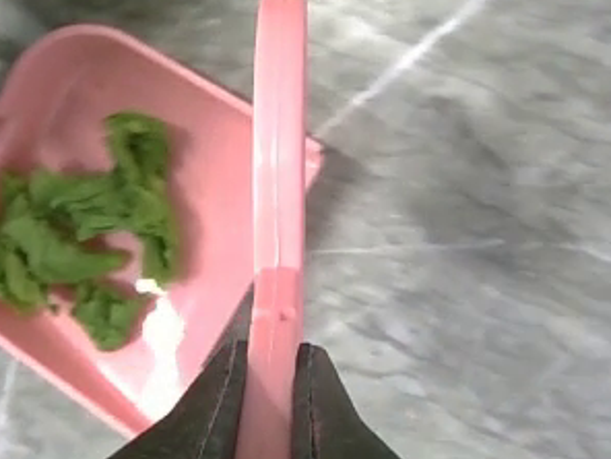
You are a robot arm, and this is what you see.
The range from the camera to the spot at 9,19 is 38 cm.
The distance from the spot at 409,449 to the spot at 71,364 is 17 cm.
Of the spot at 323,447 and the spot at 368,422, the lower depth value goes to the spot at 323,447.
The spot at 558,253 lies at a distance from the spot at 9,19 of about 27 cm.
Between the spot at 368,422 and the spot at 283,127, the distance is 24 cm.
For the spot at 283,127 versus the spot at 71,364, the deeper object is the spot at 71,364.
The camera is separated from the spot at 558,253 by 34 cm.
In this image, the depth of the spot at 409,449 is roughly 37 cm.
